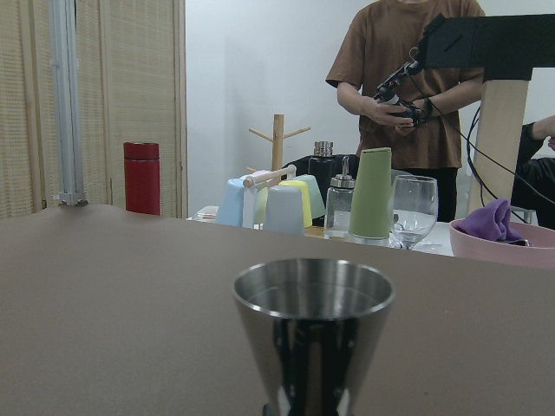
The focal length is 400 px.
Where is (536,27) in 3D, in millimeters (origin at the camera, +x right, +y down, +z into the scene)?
(611, -433, 947)

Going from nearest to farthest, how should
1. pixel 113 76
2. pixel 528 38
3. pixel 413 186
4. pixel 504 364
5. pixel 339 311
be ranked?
1. pixel 339 311
2. pixel 504 364
3. pixel 413 186
4. pixel 528 38
5. pixel 113 76

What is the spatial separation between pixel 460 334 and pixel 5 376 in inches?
13.56

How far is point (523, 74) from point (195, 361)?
3.444 ft

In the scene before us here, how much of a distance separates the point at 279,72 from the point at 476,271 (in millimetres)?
2188

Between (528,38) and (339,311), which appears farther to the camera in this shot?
(528,38)

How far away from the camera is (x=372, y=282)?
5.55 inches

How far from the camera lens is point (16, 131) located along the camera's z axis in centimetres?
109.7

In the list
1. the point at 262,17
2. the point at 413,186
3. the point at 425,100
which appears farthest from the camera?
the point at 262,17

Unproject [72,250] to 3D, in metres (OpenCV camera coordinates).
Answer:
(-0.263, 0.051, 0.517)

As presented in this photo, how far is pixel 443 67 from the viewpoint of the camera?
1048 mm

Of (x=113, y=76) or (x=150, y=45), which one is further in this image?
(x=150, y=45)

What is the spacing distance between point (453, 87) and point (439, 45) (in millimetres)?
436

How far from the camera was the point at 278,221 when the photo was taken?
681 mm

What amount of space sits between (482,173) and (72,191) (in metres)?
0.958

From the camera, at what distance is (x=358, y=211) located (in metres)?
0.679

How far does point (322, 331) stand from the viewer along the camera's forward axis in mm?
117

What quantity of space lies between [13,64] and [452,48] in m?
1.145

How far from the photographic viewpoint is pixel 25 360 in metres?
0.284

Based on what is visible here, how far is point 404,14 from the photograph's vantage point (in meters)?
1.471

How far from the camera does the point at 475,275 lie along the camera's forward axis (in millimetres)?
476

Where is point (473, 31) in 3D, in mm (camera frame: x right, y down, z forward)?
(484, -444, 998)

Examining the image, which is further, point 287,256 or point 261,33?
point 261,33
